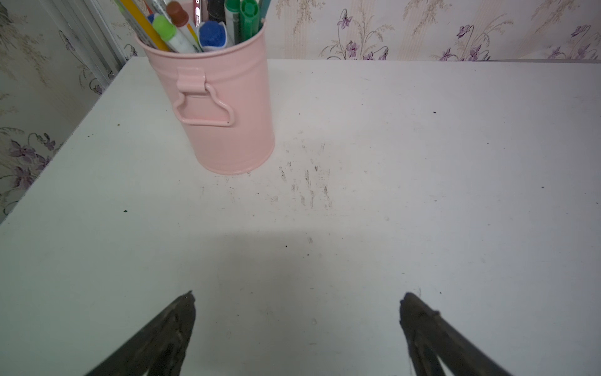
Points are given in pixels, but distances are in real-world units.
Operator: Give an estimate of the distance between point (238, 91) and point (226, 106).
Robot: 14 mm
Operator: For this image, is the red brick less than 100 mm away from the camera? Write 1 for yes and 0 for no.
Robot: Not in this picture
